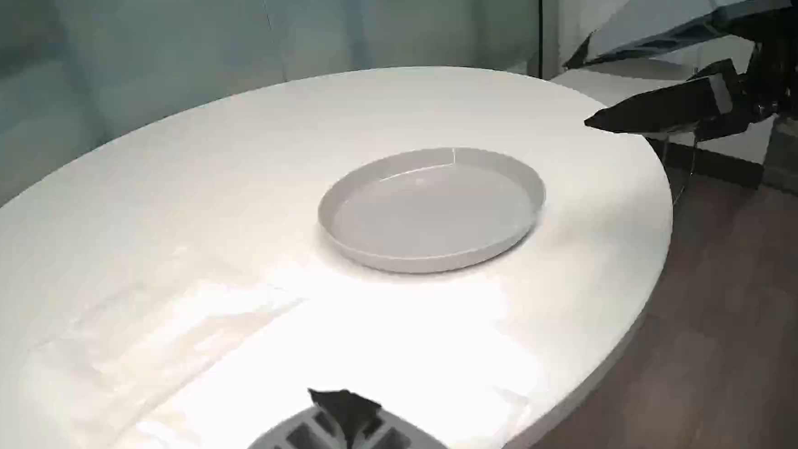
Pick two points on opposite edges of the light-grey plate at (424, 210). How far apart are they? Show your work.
Real size ≈ 18.2 cm
Opposite edges: (320, 222), (544, 198)
Apparent size = √((544 − 320)² + (222 − 198)²) = 225 px
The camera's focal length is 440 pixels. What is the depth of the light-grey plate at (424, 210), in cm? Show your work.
Depth = focal length × real size / apparent size = 440 × 18.2 / 225 = 35.6 cm
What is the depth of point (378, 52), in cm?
126.0
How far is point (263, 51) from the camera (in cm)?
103.7
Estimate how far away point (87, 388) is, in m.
0.282
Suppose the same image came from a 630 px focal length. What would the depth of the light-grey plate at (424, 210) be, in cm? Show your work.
Depth = focal length × real size / apparent size = 630 × 18.2 / 225 = 51.0 cm
